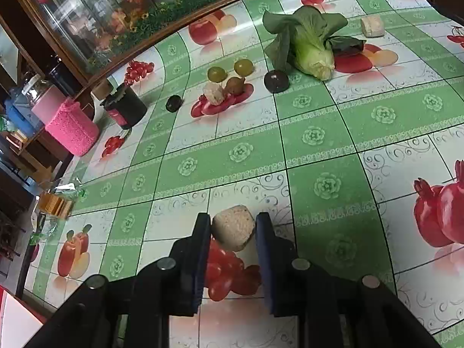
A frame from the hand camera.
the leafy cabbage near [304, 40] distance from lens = 0.222 meters
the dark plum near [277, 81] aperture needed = 0.028 meters
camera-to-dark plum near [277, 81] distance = 0.239 meters
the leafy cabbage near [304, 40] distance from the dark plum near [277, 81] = 0.058 meters
